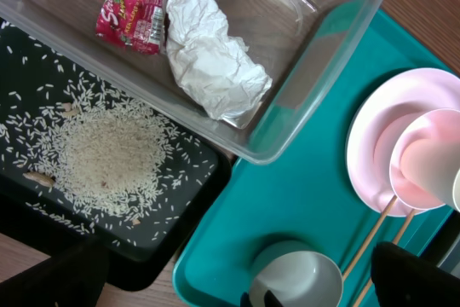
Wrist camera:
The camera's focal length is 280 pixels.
Work out how far left or right the red snack wrapper at (129, 22) is from the claw.
=> The lateral move that lines the hand up with the red snack wrapper at (129, 22) is 0.104 m to the left.
Work out how far left or right the white tissue at (220, 78) is from the claw.
=> The lateral move that lines the hand up with the white tissue at (220, 78) is 0.019 m to the left.
Work out how far left or right the plate at (424, 89) is from the claw.
=> The lateral move that lines the hand up with the plate at (424, 89) is 0.220 m to the right.
